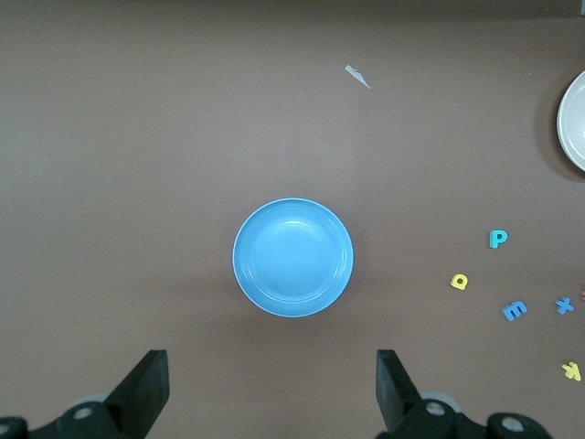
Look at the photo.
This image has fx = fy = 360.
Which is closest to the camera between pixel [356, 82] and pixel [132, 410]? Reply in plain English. Measured from the camera, the closer of pixel [356, 82] and pixel [132, 410] is pixel [132, 410].
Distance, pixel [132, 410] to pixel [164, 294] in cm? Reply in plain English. Pixel [132, 410] and pixel [164, 294] are 51.8 centimetres apart.
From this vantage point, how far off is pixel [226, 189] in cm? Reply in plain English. In this image, the depth of pixel [226, 189] is roughly 59.5 centimetres.
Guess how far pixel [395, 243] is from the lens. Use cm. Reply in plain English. The range from the camera to pixel [395, 243] is 60.8 centimetres.
